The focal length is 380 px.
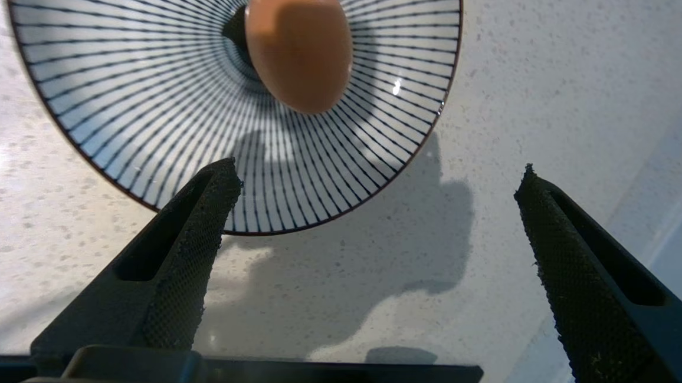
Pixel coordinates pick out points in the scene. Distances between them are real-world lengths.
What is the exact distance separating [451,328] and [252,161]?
0.745 feet

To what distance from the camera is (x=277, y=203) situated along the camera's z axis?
198 mm

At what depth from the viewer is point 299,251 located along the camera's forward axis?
233mm

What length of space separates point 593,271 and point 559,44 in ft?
0.675

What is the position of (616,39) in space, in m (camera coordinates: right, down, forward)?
(0.183, -0.101, 0.250)

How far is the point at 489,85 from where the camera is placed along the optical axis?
0.762 feet

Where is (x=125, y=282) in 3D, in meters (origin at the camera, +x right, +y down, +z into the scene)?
(-0.044, 0.018, 0.075)

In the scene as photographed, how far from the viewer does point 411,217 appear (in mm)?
252

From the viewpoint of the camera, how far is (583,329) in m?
0.088

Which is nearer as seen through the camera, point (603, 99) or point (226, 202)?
point (226, 202)

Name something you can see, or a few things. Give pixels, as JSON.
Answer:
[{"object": "brown egg", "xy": [299, 45]}]

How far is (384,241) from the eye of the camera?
25.3 cm

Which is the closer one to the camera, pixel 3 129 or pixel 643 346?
pixel 643 346

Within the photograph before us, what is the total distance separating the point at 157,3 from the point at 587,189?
326mm

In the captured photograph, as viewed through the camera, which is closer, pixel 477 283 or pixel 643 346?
pixel 643 346

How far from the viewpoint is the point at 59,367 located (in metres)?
0.062

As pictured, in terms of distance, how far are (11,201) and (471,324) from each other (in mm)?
323

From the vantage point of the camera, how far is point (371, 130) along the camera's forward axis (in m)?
0.212
